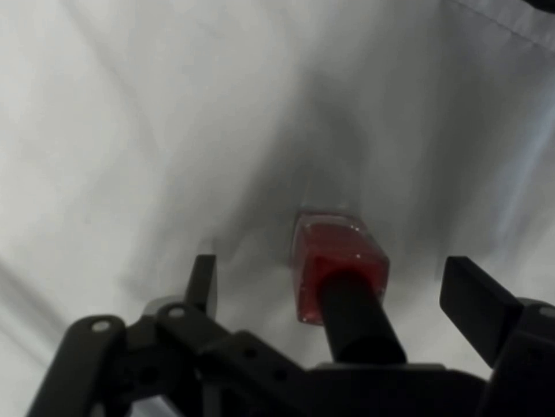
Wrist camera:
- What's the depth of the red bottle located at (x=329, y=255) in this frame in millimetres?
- about 130 mm
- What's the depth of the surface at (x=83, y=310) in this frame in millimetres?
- about 177 mm
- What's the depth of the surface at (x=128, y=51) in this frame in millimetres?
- about 150 mm
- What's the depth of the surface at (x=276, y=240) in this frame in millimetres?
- about 173 mm
